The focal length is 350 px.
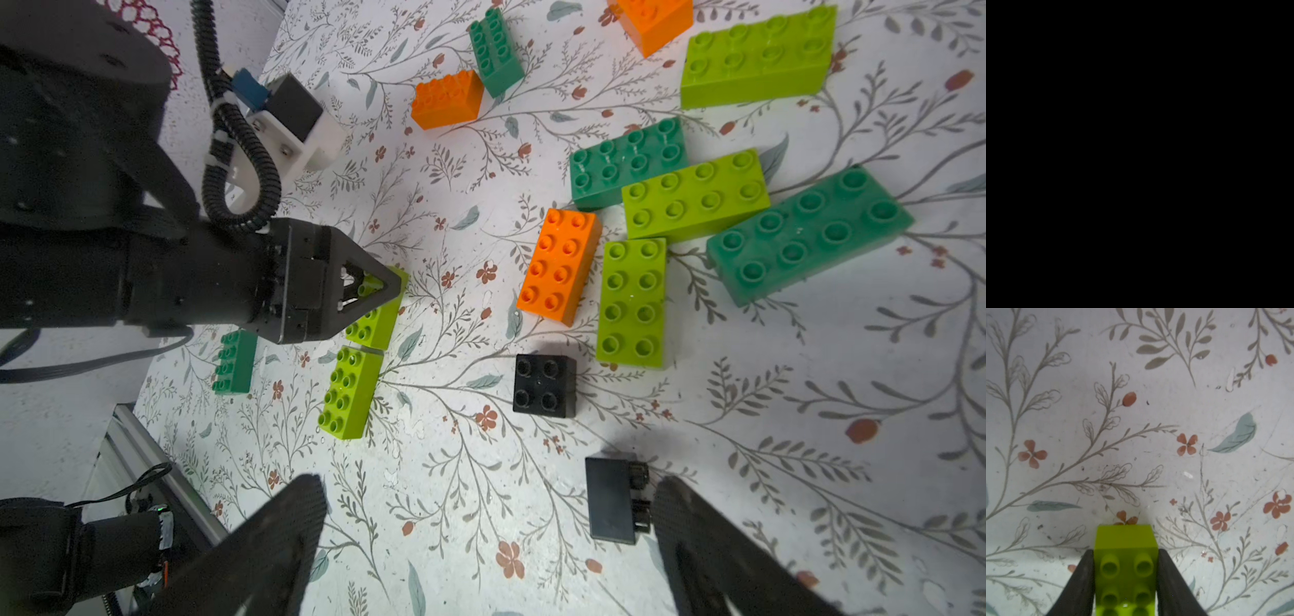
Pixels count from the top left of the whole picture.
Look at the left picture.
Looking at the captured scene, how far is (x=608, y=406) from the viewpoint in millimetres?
194

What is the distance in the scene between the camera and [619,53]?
0.810 feet

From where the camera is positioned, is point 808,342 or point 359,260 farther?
point 359,260

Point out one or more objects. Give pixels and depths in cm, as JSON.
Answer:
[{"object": "black square brick", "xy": [612, 499], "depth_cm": 15.3}]

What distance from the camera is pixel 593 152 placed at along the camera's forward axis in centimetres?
21.5

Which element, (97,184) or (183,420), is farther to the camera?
(183,420)

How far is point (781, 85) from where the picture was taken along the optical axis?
0.180 meters

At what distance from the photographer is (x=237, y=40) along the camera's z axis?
2.036 ft

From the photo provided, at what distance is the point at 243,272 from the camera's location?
18.3cm

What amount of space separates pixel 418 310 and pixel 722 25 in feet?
0.891

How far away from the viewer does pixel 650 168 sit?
7.71 inches

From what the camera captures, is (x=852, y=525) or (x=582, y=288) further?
(x=582, y=288)

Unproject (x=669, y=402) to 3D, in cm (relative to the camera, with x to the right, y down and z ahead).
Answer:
(9.4, 4.9, 18.0)

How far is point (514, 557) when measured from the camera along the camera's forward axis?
20.0 cm

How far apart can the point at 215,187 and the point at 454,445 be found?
19.8 centimetres

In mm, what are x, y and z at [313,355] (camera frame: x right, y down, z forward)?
(-171, 49, 337)

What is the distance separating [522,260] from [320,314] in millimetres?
135

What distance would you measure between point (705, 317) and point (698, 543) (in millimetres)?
131
